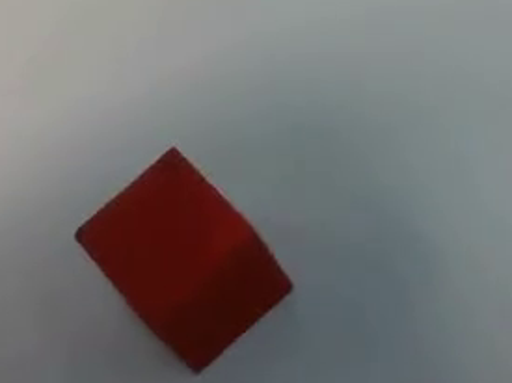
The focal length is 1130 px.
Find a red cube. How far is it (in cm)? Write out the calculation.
Location: (177, 250)
Edges: (125, 190), (246, 329)
Size in pixels = sqrt((246 - 125)^2 + (329 - 190)^2) = 184 px
True size ≈ 6.7 cm
Distance from the camera = focal length * true size / size in pixels = 1130 * 6.7 / 184 = 41.1 cm
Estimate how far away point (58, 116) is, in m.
0.506
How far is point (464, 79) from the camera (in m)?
0.445
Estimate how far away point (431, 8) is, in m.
0.468
